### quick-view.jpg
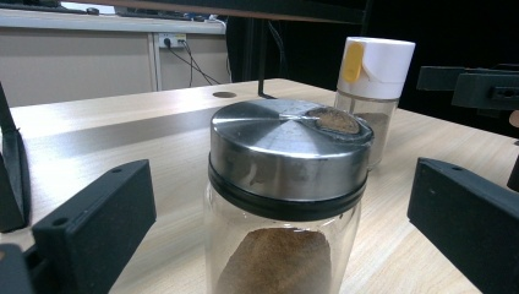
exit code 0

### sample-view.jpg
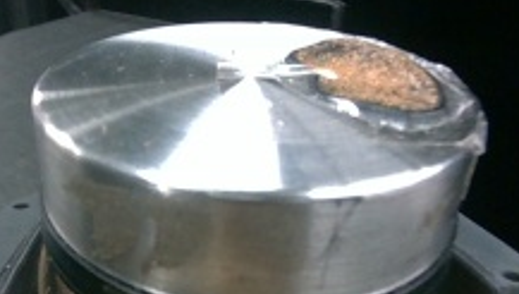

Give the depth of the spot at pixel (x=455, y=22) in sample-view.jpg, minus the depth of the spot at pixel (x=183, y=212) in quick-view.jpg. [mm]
905 millimetres.
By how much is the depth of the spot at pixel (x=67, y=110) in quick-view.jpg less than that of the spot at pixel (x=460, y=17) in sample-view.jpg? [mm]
708 millimetres.
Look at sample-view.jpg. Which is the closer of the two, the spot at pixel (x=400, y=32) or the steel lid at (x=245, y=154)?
The steel lid at (x=245, y=154).
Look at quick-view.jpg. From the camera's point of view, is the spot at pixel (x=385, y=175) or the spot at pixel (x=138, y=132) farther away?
The spot at pixel (x=138, y=132).
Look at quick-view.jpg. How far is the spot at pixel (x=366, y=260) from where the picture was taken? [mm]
About 184 millimetres.
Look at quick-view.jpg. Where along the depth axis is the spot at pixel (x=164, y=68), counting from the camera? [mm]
About 1715 millimetres.
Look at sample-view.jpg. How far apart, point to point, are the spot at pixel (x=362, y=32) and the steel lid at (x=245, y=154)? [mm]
About 1177 millimetres.
